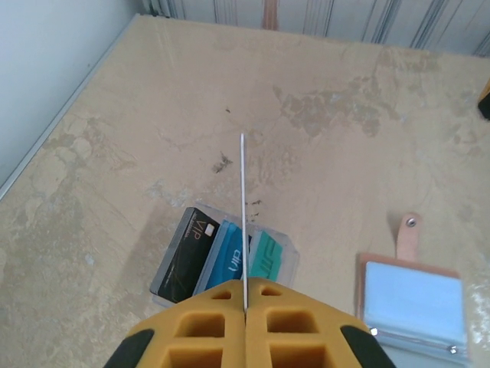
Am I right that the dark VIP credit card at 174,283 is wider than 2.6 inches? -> No
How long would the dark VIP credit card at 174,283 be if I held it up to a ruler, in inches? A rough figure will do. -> 3 inches
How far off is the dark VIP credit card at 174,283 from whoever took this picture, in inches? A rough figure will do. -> 10 inches
